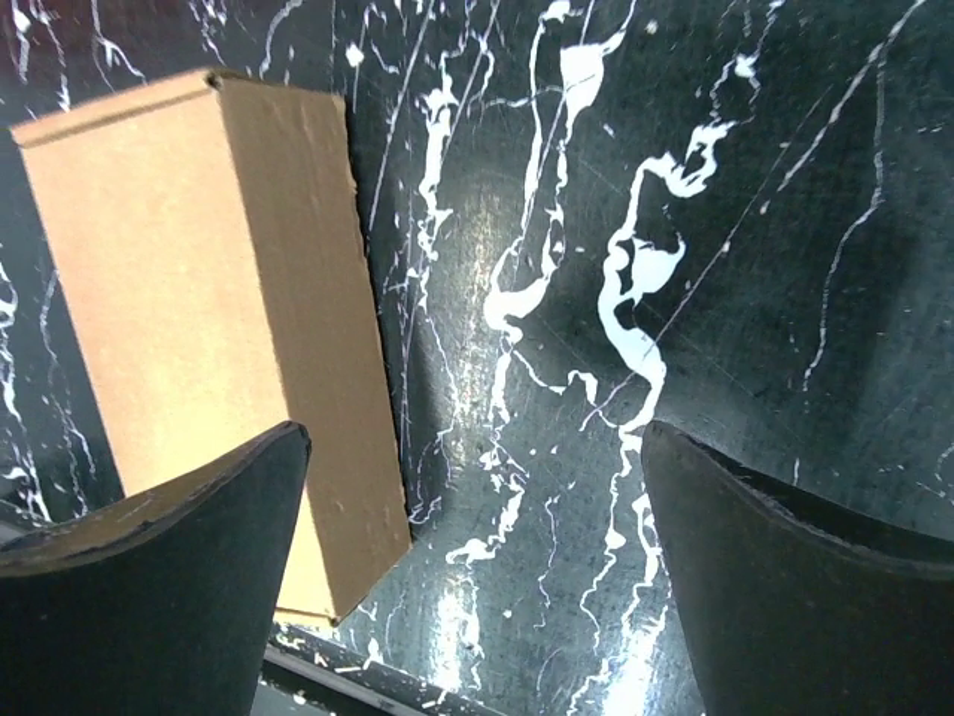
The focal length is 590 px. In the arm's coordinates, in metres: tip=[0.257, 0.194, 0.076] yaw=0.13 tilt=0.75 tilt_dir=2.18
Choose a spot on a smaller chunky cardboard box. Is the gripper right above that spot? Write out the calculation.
Smaller chunky cardboard box: pixel (194, 193)
Going straight down, the gripper lands at: (548, 383)
Offset right in the picture ≈ -0.093 m
Offset up in the picture ≈ 0.065 m
Picture right, in the arm's axes = (cos(yaw), sin(yaw)) = (cos(0.13), sin(0.13)) = (0.992, 0.130)
Picture up, in the arm's axes = (-sin(yaw), cos(yaw)) = (-0.130, 0.992)
Move = offset right × picture right + offset up × picture up = -0.093 × (0.992, 0.130) + 0.065 × (-0.130, 0.992) = (-0.101, 0.052) m
Goal = tip + move = (0.257, 0.194) + (-0.101, 0.052) = (0.156, 0.246) m
Distance to move = √((-0.101)² + 0.052²) = 0.114 m
Lined up (within 0.02 m)? 0.114 ≥ 0.02, so no
